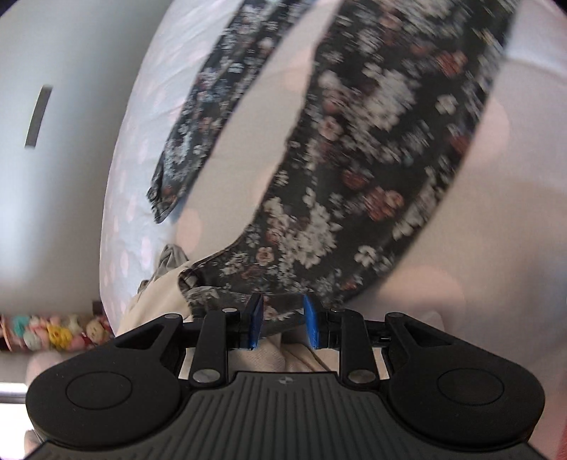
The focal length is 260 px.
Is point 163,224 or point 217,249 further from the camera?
point 163,224

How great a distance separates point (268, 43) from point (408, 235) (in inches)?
12.27

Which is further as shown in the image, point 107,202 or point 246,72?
point 107,202

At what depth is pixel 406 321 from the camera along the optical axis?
0.09 metres

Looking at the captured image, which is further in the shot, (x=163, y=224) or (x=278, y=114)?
(x=163, y=224)

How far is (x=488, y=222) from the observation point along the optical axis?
144 millimetres

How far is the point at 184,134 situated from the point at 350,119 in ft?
0.98

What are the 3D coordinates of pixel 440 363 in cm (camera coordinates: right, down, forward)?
(4.3, 3.6, 5.7)

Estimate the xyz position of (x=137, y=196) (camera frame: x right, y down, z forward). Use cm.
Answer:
(-34.1, -9.0, 53.4)

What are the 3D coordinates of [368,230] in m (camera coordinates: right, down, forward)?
(0.065, -0.004, 0.197)

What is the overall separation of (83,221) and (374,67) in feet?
6.00

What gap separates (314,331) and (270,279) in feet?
0.53

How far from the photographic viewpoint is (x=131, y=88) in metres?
1.35

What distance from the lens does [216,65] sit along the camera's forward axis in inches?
13.68

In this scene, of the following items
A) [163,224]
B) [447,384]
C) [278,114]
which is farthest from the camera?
[163,224]

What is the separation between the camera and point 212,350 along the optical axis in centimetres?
7.1

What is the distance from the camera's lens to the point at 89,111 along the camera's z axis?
1187 mm

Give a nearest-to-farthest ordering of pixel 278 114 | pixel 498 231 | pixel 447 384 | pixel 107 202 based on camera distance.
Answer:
pixel 447 384 → pixel 498 231 → pixel 278 114 → pixel 107 202

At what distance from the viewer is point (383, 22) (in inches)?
7.37

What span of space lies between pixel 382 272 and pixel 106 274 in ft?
2.97

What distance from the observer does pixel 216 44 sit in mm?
351

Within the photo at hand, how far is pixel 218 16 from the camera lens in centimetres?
37.5

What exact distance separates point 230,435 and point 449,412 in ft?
0.16
